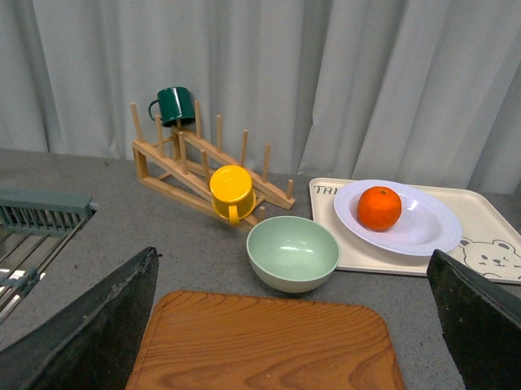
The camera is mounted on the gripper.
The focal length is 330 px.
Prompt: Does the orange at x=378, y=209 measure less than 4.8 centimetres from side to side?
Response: No

